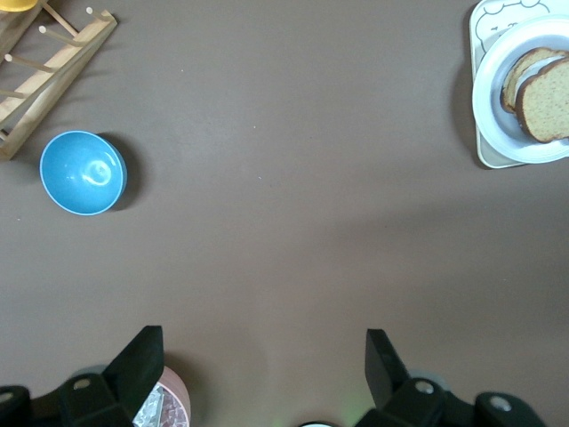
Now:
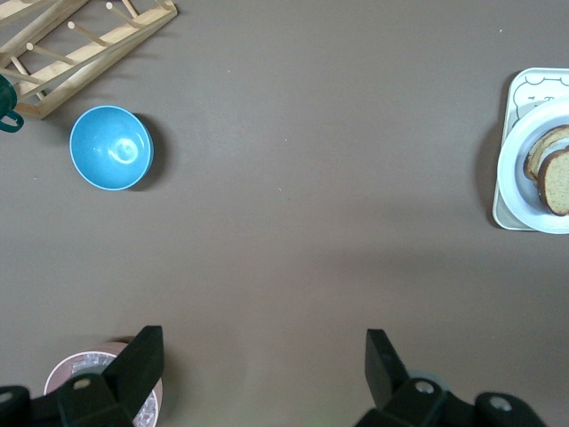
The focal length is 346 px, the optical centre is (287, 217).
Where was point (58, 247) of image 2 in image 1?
[57, 282]
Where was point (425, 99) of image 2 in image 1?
[385, 54]
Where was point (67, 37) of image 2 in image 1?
[13, 72]
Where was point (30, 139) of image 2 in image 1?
[4, 181]
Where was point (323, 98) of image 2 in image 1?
[282, 76]
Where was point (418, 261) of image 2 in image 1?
[413, 220]
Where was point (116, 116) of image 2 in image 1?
[80, 140]
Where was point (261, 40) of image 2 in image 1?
[207, 31]
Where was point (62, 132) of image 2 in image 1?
[33, 167]
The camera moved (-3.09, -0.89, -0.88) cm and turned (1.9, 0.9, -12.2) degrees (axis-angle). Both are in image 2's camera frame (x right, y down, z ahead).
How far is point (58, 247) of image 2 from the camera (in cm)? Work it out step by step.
Same point in image 1: (57, 282)
Lens distortion: small
Corrected for the turn = (57, 282) rotated by (-1.9, -0.9, 12.2) degrees = (38, 243)
Shift in x = 38 - 58 = -20 px
Pixels from centre = 38 - 287 = -249 px
Depth = (focal length * move right - pixels from centre * move ahead) / shift = (346 * (-3.09) - (-249) * (-0.88)) / (-20) = (-1069.14 - 219.12) / (-20) = -1288.26 / (-20) = 64.4 cm
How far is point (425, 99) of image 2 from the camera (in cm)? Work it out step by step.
Same point in image 1: (385, 54)
Lens distortion: small
Corrected for the turn = (385, 54) rotated by (-1.9, -0.9, 12.2) degrees = (408, 92)
Shift in x = 408 - 425 = -17 px
Pixels from centre = 408 - 287 = 121 px
Depth = (focal length * move right - pixels from centre * move ahead) / shift = (346 * (-3.09) - 121 * (-0.88)) / (-17) = (-1069.14 - (-106.48)) / (-17) = -962.66 / (-17) = 56.6 cm
